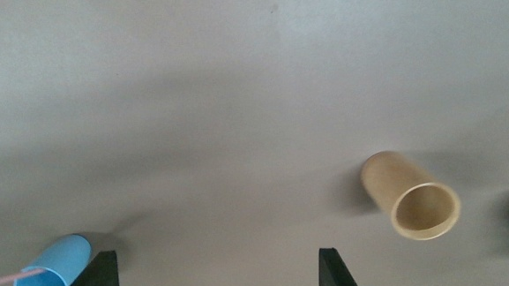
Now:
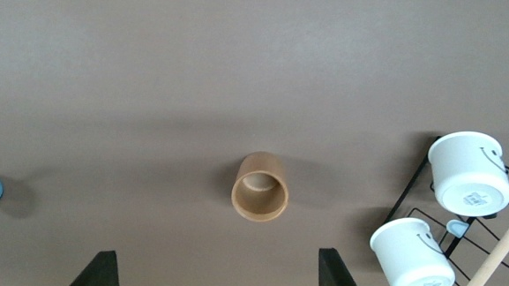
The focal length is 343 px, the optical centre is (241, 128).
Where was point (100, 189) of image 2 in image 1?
[203, 226]
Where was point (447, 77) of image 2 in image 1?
out of view
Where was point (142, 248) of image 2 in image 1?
[260, 278]
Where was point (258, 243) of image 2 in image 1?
[389, 249]
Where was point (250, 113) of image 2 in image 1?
[367, 111]
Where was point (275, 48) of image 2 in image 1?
[391, 29]
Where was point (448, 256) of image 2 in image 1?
out of view
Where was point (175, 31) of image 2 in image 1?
[268, 30]
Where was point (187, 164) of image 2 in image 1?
[301, 181]
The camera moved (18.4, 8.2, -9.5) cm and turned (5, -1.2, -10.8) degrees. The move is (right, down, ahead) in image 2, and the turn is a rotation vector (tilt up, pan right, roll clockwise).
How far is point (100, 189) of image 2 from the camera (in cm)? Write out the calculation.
Same point in image 1: (203, 226)
Lens distortion: small
Without the rotation = (203, 226) rotated by (-5, 1.2, 10.8) degrees = (188, 250)
Disparity in x = 188 - 100 = 88 px
Pixels from centre = 188 - 241 = -53 px
Depth = (focal length * move right - pixels from centre * move ahead) / disparity = (343 * 18.4 - (-53) * (-9.5)) / 88 = (6311.2 - 503.5) / 88 = 5807.7 / 88 = 66.0 cm
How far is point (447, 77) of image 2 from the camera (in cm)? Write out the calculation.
Same point in image 1: out of view, so can't triangulate
Depth ~ 56.7 cm
